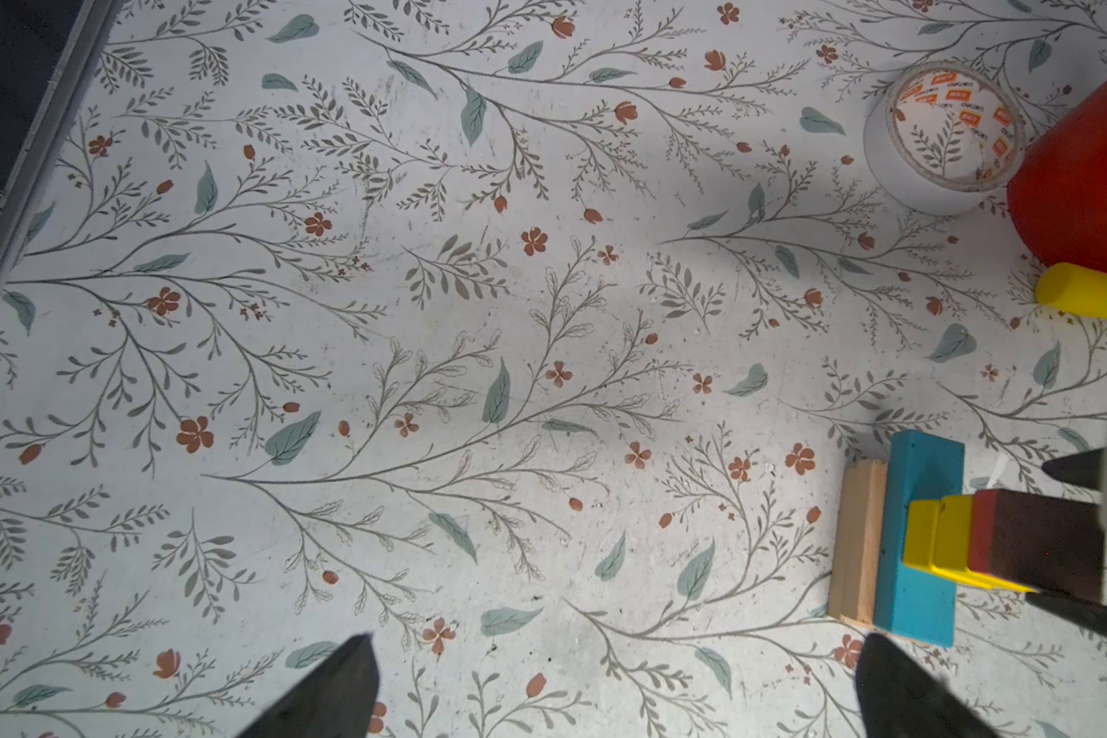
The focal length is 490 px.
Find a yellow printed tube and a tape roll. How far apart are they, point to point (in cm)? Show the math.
Yellow printed tube: at (1086, 292), depth ≈ 28.6 cm
Tape roll: at (942, 130), depth ≈ 33.3 cm
Difference across the image ≈ 12.4 cm
Depth difference = 33.3 − 28.6 = 4.7 cm
Distance = √(difference across the image² + depth difference²) = √(12.4² + 4.7²) = 13.3 cm
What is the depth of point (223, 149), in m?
0.297
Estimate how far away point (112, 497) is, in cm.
25.1
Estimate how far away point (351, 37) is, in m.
0.320
